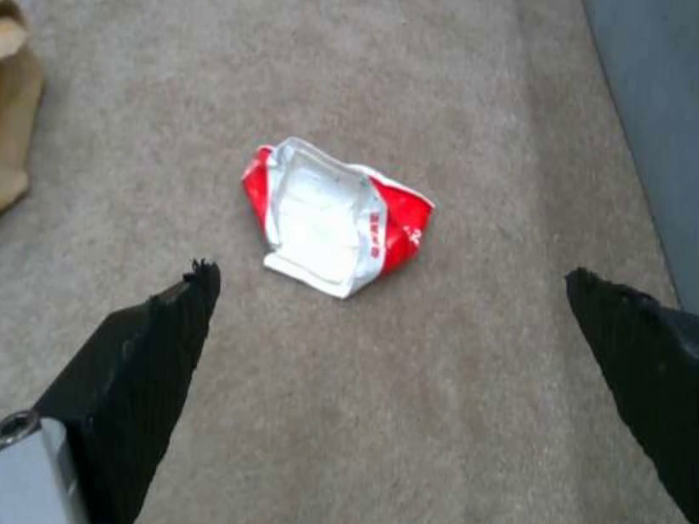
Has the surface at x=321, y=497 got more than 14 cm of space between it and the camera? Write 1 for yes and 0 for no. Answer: 1
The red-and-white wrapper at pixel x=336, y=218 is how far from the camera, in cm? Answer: 32.0
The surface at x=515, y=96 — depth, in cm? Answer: 51.1
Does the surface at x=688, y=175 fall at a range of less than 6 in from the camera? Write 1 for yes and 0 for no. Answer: 0
